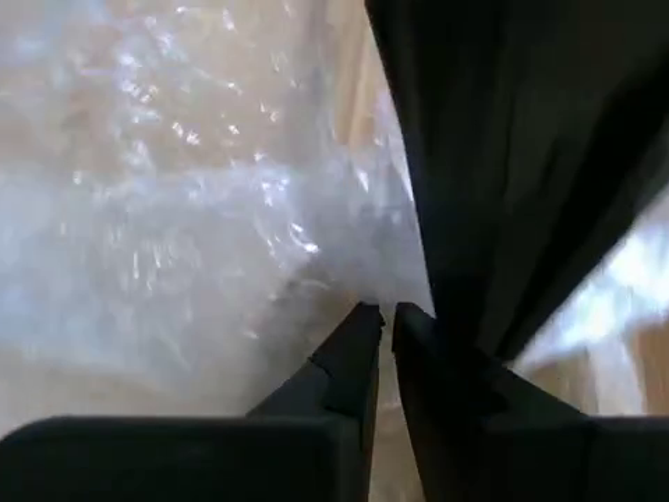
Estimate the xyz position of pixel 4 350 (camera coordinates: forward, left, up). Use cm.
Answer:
(14.0, 9.9, -3.0)

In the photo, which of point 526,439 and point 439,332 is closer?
point 526,439

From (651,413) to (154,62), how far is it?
0.278m

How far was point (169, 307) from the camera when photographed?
146 mm

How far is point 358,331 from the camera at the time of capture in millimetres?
87

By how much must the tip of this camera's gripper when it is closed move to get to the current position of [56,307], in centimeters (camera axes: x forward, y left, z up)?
(3.4, 10.1, 0.2)

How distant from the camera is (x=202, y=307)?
148 mm

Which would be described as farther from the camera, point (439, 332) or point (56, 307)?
point (56, 307)

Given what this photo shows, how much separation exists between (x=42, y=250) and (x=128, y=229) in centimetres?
2.6

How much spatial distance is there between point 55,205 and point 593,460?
16.3cm

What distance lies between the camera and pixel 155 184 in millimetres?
158

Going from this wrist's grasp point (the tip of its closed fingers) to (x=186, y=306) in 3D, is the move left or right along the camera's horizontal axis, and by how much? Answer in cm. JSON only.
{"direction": "left", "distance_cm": 6.4}

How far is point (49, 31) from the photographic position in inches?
6.92

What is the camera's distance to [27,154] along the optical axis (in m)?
0.155

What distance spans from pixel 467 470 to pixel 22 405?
0.138 m

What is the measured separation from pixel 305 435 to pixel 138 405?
4.95 inches

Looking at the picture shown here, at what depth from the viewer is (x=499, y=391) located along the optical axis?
0.063m

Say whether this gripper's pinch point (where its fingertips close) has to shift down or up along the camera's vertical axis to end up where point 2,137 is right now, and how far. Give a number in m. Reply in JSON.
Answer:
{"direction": "up", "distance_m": 0.057}

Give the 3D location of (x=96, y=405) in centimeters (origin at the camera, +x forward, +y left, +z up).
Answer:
(14.0, 7.2, -4.7)

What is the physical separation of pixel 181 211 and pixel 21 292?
5.3 cm

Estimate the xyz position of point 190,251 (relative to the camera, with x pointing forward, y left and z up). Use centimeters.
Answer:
(15.1, 4.7, 0.0)

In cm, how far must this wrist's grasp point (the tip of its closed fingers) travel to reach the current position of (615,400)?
15.6

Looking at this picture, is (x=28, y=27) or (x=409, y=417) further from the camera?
(x=28, y=27)

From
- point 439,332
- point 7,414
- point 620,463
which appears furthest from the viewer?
point 7,414

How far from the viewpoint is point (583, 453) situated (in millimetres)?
35

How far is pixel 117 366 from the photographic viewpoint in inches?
5.56

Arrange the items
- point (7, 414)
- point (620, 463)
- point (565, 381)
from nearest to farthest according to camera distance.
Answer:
point (620, 463) < point (7, 414) < point (565, 381)
